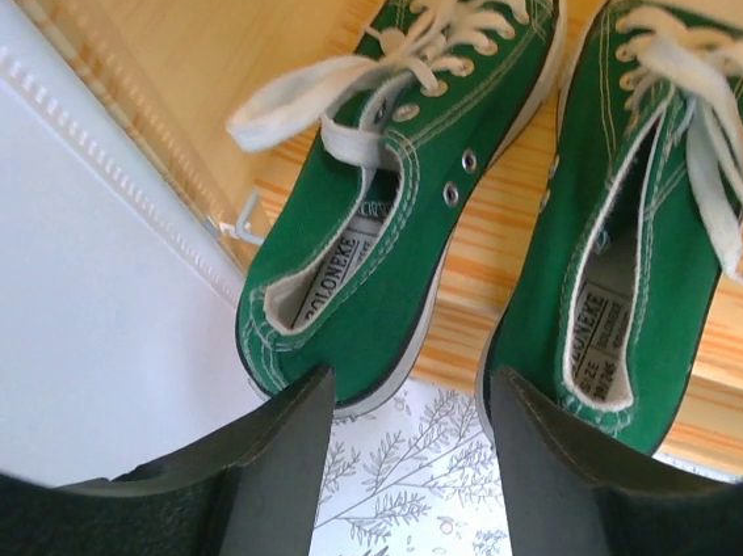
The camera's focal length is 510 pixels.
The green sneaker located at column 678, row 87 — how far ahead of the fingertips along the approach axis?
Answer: 7.8 centimetres
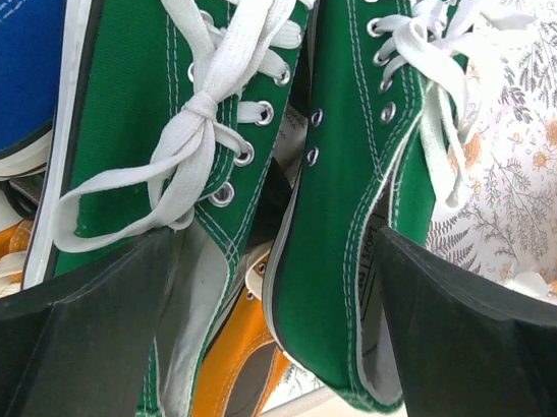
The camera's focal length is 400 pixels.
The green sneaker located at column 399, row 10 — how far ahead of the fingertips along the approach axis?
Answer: 8.5 centimetres
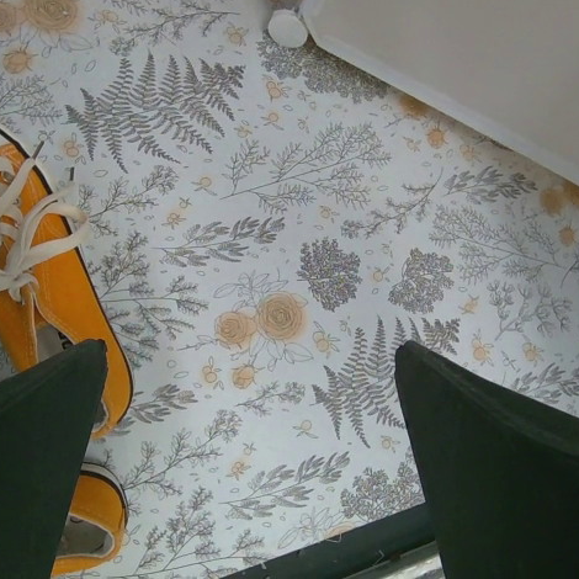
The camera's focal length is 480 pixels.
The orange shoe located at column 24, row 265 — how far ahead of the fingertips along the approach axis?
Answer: 11.4 centimetres
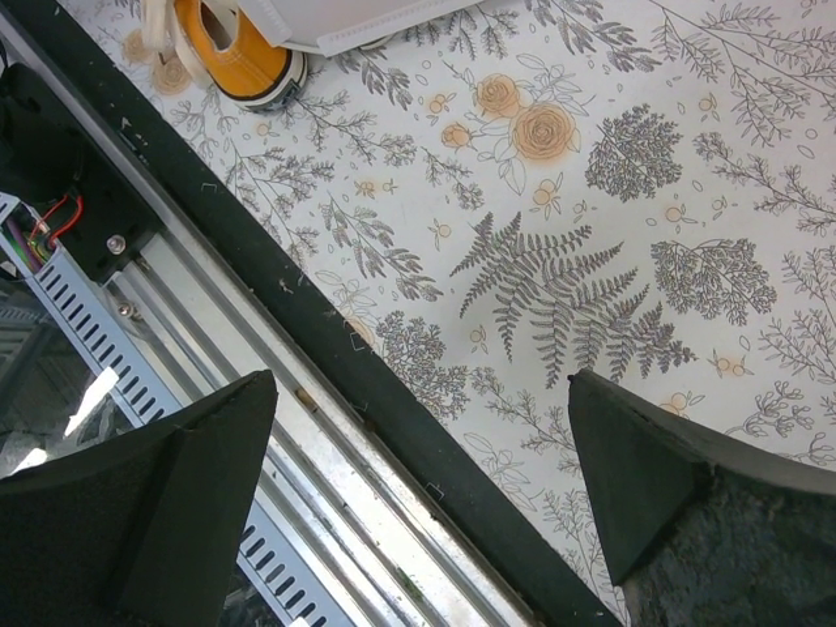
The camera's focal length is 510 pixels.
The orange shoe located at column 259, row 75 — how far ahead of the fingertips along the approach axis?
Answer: 25.2 centimetres
